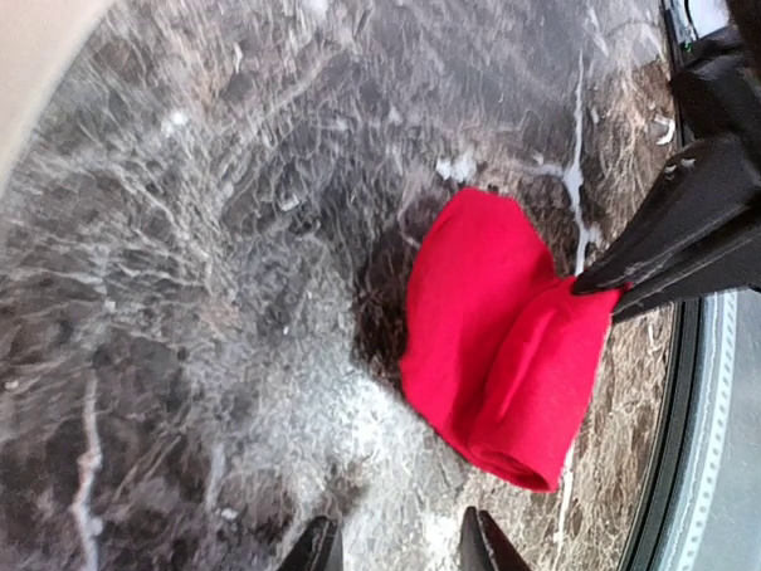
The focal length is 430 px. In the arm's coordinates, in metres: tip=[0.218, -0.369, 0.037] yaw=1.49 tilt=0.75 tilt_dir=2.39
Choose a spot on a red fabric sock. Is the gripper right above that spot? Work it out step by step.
Red fabric sock: pixel (498, 365)
Spot straight below the gripper: (351, 499)
Offset right in the image ≈ 0.042 m
Offset up in the image ≈ 0.039 m
Image right, in the arm's axes = (cos(yaw), sin(yaw)) = (cos(1.49), sin(1.49)) = (0.081, 0.997)
Image up, in the arm's axes = (-sin(yaw), cos(yaw)) = (-0.997, 0.081)
Move = offset right * image right + offset up * image up = 0.042 * (0.081, 0.997) + 0.039 * (-0.997, 0.081) = (-0.035, 0.045) m
Goal = tip + move = (0.218, -0.369) + (-0.035, 0.045) = (0.183, -0.324) m
Distance to move = sqrt((-0.035)^2 + 0.045^2) = 0.057 m
Lined up (within 0.02 m)? 0.057 >= 0.02, so no
